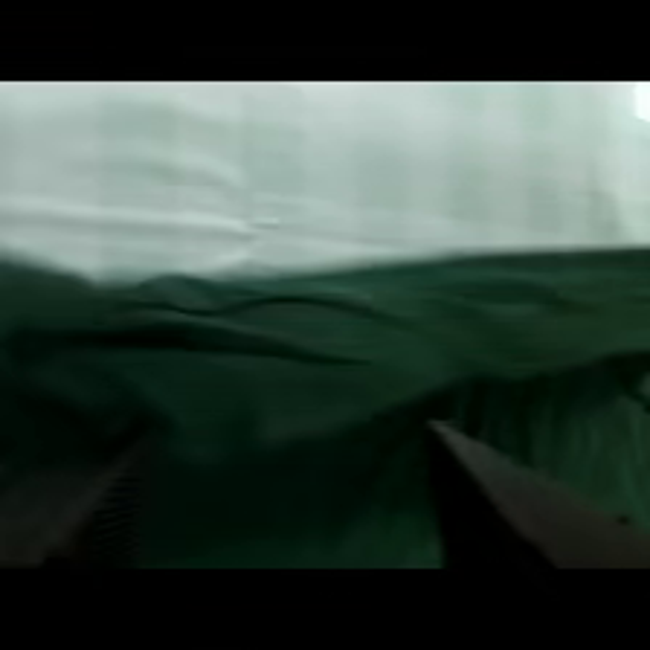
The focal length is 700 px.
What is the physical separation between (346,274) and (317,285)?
23 millimetres

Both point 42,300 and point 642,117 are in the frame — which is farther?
point 642,117

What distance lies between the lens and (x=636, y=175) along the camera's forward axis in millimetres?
581

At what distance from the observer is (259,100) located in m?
0.38

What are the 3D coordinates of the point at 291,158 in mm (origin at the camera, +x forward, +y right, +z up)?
(388, -6, 99)

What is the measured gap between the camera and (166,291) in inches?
13.35

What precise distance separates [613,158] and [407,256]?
24.8 cm

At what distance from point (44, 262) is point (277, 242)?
12.4cm

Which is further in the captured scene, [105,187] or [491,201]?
[491,201]

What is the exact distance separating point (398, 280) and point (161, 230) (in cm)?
15.2

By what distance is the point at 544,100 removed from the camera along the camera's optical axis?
51.8 cm

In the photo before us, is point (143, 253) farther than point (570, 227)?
No

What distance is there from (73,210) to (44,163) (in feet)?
0.08

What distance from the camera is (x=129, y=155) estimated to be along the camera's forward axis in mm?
336

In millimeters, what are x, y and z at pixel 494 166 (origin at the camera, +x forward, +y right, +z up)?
(482, 133, 117)

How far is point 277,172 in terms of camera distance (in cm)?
38.2

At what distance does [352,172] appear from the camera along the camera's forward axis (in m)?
0.41

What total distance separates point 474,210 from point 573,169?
119 millimetres

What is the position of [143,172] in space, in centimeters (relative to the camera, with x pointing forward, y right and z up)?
(33.9, -7.7, 8.0)

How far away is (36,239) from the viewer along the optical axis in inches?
12.17

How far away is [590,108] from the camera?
21.63 inches
